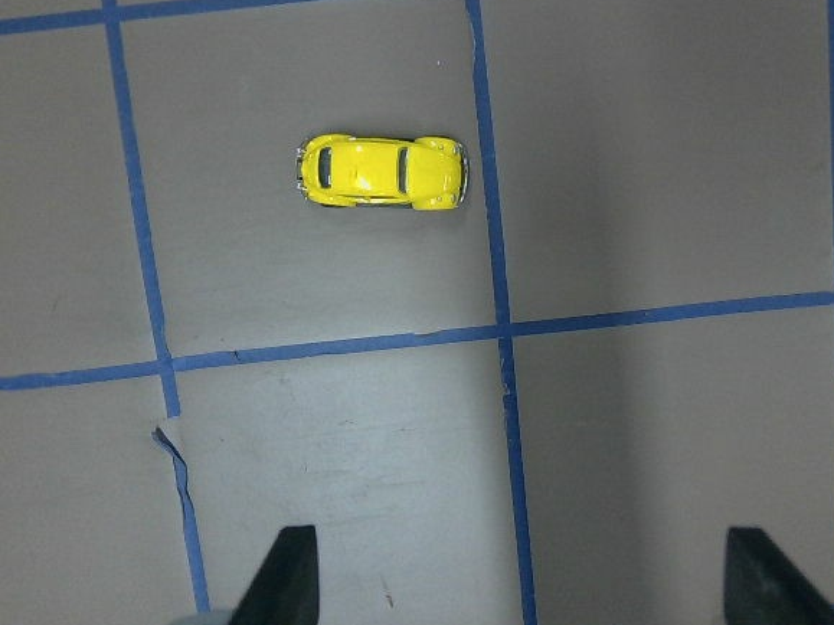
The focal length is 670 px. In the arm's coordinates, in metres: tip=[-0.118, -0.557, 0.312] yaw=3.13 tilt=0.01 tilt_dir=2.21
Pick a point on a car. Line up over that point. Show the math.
Car: at (343, 170)
Going straight down, the gripper lands at: (478, 332)
Gap right in the picture ≈ -0.088 m
Gap up in the picture ≈ 0.112 m
Picture right, in the arm's axes = (cos(yaw), sin(yaw)) = (cos(3.13), sin(3.13)) = (-1.000, 0.012)
Picture up, in the arm's axes = (-sin(yaw), cos(yaw)) = (-0.012, -1.000)
Move = gap right × picture right + gap up × picture up = -0.088 × (-1.000, 0.012) + 0.112 × (-0.012, -1.000) = (0.087, -0.113) m
New position = tip + move = (-0.118, -0.557) + (0.087, -0.113) = (-0.031, -0.670) m
Distance to move = √(0.087² + (-0.113)²) = 0.143 m
Lined up before the move (within 0.02 m)? 0.143 ≥ 0.02, so no
